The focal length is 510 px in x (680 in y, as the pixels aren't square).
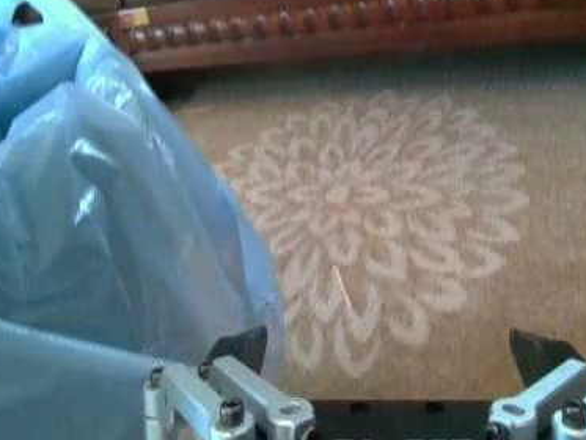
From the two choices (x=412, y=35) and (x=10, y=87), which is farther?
(x=412, y=35)

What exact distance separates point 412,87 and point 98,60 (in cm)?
58.0

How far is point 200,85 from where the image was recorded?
3.313 feet

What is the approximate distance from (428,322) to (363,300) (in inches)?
2.71

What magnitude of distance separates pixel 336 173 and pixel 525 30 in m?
0.271

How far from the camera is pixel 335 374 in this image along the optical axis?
44.7cm

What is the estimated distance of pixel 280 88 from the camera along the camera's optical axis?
0.907 metres

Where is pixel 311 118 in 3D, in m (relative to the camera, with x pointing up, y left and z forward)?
(0.119, -0.031, 0.794)

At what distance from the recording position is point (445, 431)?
127 millimetres

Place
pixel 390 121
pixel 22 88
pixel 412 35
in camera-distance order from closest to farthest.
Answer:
pixel 22 88
pixel 412 35
pixel 390 121

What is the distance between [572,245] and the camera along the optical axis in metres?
0.461

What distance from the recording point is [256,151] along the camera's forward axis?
77.2 cm

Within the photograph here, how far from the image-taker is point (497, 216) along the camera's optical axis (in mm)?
521

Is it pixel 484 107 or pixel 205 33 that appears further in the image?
pixel 205 33

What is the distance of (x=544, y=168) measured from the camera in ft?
1.812

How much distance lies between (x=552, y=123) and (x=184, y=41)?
55.0 cm

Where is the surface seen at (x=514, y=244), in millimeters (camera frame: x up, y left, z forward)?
(-18, -220, 487)
